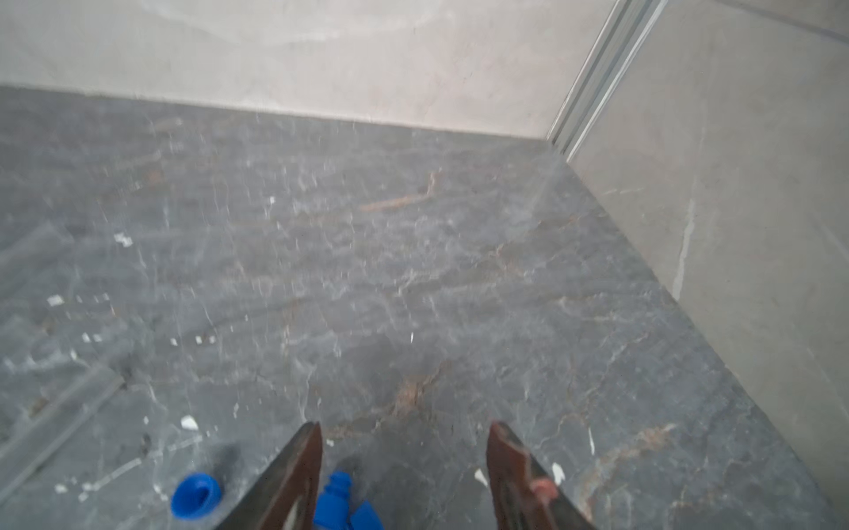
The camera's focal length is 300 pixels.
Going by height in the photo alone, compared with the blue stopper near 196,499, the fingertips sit higher.
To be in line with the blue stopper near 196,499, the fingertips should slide 10 centimetres left.
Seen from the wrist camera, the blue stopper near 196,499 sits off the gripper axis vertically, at 6 centimetres down.
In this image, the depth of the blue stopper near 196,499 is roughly 14 centimetres.
